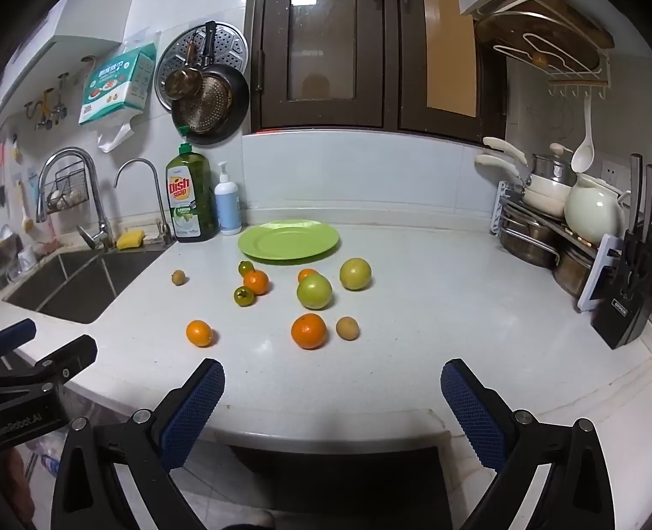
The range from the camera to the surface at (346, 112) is 0.635 meters.
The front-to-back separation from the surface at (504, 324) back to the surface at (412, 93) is 0.261 meters.
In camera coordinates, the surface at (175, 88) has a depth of 0.444 meters.
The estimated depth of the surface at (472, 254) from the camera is 0.555 meters.
